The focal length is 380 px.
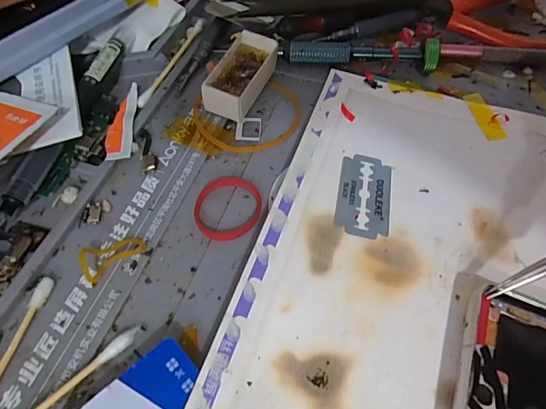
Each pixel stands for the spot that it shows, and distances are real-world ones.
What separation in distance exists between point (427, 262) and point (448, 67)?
132mm

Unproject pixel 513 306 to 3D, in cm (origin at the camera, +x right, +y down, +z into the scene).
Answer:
(8.2, 3.5, 12.9)

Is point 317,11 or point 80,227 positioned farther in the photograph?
point 317,11

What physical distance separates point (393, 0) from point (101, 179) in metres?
0.193

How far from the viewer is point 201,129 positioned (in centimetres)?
19.0

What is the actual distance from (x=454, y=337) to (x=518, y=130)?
11.1 cm

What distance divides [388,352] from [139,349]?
8.7 cm

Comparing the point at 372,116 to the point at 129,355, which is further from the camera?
the point at 372,116

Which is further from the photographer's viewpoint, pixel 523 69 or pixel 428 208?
pixel 523 69

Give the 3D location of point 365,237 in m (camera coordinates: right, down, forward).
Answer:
(0.037, 0.013, 0.151)

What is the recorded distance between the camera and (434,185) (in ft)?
0.549

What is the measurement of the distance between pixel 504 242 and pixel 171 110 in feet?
0.543

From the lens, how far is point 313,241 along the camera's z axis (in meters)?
0.149

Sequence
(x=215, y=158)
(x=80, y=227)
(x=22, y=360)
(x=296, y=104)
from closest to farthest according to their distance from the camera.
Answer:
(x=22, y=360)
(x=80, y=227)
(x=215, y=158)
(x=296, y=104)

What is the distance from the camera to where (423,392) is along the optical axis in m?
0.122

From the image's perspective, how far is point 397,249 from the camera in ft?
0.489

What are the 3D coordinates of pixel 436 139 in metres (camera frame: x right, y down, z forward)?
(0.079, -0.031, 0.183)

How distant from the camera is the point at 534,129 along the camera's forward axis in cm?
18.2

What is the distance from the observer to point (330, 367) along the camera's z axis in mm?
125

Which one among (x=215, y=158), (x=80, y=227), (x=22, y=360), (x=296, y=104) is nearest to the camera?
(x=22, y=360)

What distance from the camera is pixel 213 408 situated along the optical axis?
0.377 ft

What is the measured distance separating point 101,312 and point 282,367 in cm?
7.0

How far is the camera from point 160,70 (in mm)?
214
